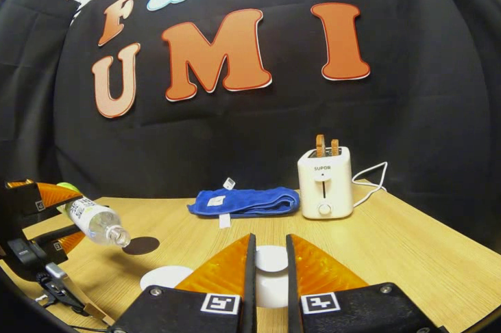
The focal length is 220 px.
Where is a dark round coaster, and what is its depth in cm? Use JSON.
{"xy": [141, 245], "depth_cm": 36.7}
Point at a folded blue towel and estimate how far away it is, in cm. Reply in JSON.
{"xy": [245, 201], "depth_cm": 55.4}
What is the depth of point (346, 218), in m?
0.419
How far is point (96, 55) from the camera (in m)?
0.698
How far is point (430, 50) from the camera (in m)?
0.466
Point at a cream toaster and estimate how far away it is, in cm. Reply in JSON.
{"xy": [325, 182], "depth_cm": 42.1}
